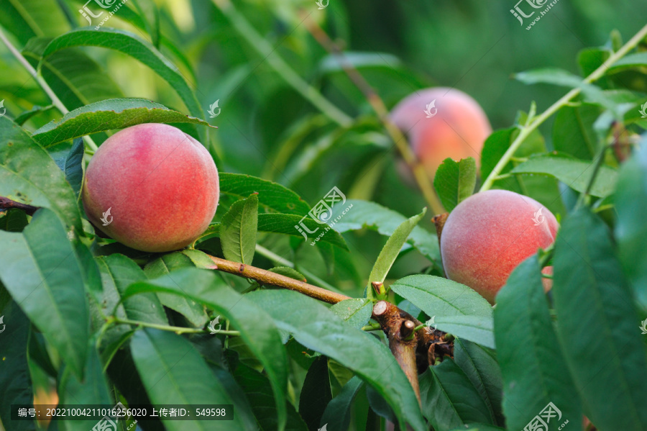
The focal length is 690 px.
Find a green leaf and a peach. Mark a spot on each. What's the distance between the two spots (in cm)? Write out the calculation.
Green leaf: at (108, 119), depth ≈ 34.3 cm
Peach: at (152, 188), depth ≈ 34.9 cm
Gap across the image ≈ 4.0 cm
Depth gap = 34.9 − 34.3 = 0.6 cm
Distance = √(gap across the image² + depth gap²) = √(4.0² + 0.6²) = 4.0 cm
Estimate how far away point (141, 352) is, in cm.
29.7
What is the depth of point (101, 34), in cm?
41.2
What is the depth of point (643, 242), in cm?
25.6
